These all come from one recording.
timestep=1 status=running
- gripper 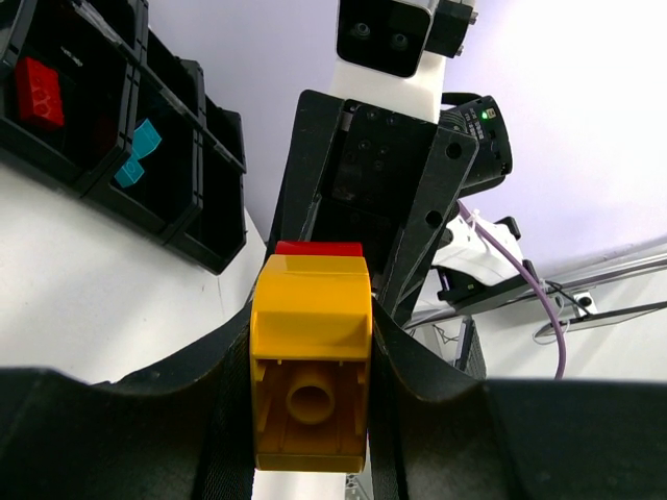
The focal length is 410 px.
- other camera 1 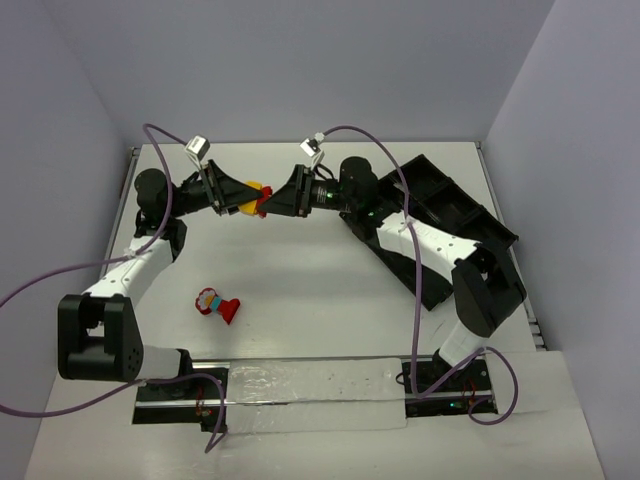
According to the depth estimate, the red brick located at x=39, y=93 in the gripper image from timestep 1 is 15.9 in from the camera.
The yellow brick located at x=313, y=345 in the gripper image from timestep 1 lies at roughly 4.1 in from the camera.
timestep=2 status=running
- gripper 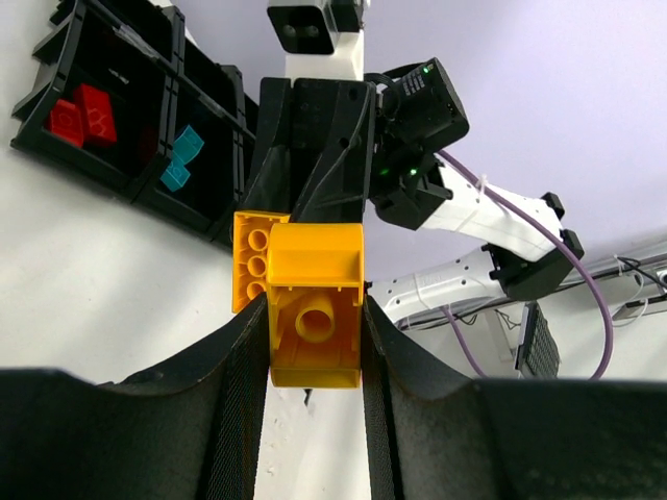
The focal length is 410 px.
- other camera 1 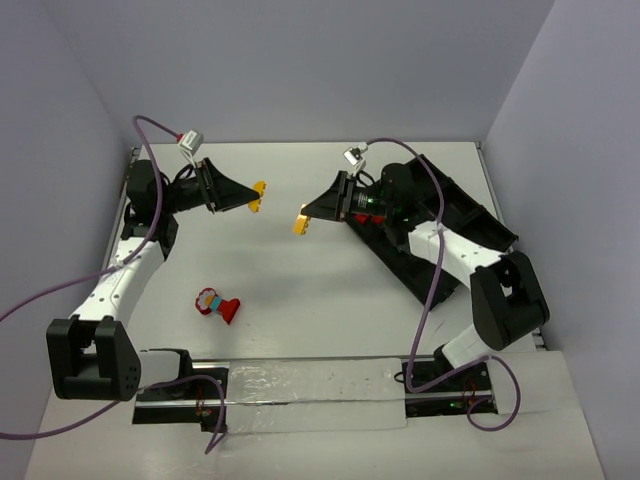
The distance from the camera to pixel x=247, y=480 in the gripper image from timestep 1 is 4.4 in.
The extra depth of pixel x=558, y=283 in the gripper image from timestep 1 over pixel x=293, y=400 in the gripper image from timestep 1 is 29.6 in.
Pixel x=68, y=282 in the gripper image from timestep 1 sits 15.8 in from the camera.
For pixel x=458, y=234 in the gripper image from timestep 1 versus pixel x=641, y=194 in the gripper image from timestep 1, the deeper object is pixel x=641, y=194 in the gripper image from timestep 1.
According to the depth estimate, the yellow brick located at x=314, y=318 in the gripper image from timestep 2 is 5.4 in from the camera.
